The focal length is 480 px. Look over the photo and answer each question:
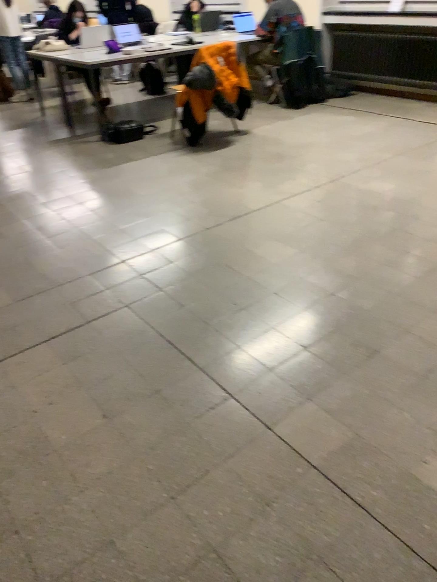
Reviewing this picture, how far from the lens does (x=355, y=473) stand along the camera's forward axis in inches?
58.3

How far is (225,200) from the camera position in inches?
133

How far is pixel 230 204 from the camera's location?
130 inches

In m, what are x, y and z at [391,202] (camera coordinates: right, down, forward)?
(1.16, -0.55, 3.22)

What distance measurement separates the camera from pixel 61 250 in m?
2.86

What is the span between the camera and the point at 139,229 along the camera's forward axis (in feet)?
9.96

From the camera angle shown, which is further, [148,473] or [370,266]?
[370,266]

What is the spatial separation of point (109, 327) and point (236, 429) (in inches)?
32.4

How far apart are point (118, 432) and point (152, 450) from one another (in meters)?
0.15

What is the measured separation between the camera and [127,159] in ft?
14.1

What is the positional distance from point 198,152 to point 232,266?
210 cm

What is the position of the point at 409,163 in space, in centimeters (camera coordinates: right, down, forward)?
(153, -96, 386)

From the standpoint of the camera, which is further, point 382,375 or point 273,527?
point 382,375

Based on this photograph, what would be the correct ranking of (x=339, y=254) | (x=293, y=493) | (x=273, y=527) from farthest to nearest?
(x=339, y=254)
(x=293, y=493)
(x=273, y=527)

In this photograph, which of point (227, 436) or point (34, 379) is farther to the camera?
point (34, 379)

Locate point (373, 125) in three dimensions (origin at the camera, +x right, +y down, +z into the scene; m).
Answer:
(1.57, -1.61, 4.88)

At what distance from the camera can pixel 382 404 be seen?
1.71 m

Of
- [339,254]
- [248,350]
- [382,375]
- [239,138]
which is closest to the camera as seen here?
[382,375]

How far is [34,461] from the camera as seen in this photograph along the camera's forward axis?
158 cm

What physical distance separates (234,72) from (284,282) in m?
2.72

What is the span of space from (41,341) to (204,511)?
1111 millimetres

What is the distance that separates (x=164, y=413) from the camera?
173cm

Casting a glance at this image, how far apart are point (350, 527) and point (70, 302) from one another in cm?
161
